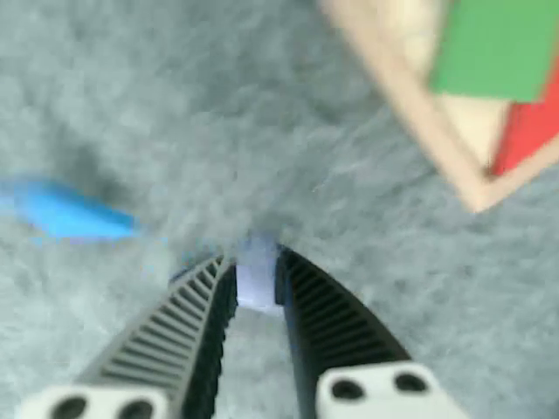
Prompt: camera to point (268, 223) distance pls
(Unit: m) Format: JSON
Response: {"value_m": 0.18}

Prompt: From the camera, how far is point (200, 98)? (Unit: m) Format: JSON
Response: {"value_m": 0.15}

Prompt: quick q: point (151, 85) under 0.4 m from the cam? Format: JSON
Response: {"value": true}

